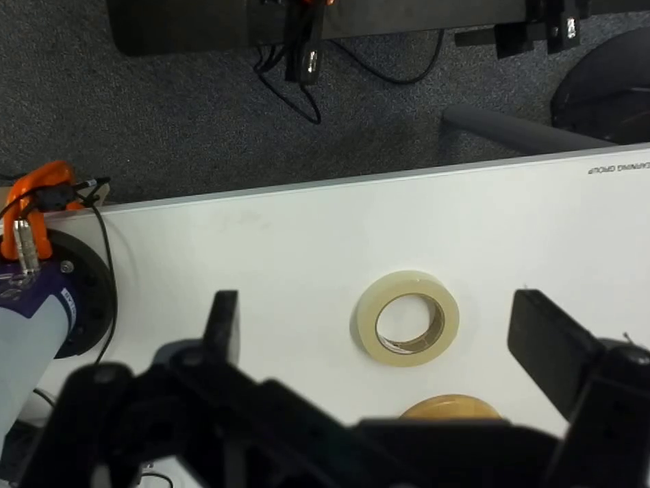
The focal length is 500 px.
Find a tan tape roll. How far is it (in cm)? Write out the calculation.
Location: (407, 284)
Edges: (369, 356), (442, 283)
Apparent size = √((442 - 369)² + (356 - 283)²) = 103 px
Actual size ≈ 12.1 cm
Distance = focal length · actual size / apparent size = 500 · 12.1 / 103 = 58.7 cm
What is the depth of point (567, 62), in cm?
134.1
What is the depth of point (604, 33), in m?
1.317
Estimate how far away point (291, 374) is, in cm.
62.5
